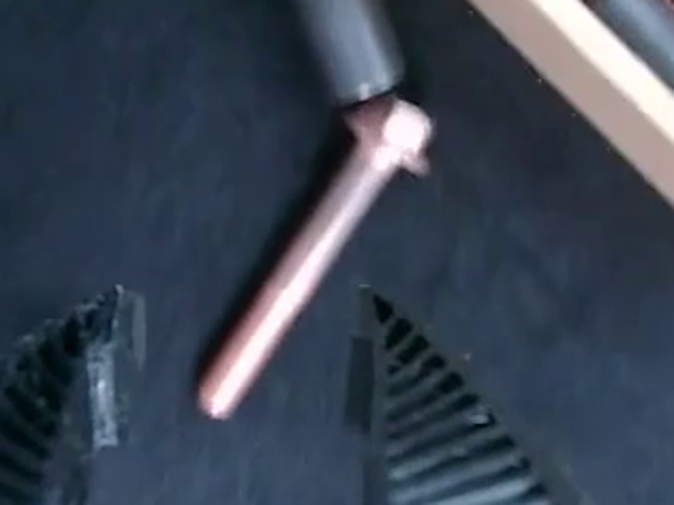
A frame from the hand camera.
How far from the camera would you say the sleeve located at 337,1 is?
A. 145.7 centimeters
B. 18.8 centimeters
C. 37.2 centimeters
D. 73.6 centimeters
B
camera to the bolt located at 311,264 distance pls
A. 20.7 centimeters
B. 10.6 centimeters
A
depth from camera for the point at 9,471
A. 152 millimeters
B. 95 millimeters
B
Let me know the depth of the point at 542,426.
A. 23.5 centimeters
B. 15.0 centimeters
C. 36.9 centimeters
A
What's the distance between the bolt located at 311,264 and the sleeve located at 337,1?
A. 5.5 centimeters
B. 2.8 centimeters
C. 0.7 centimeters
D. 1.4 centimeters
A
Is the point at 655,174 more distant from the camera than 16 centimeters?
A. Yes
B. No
A
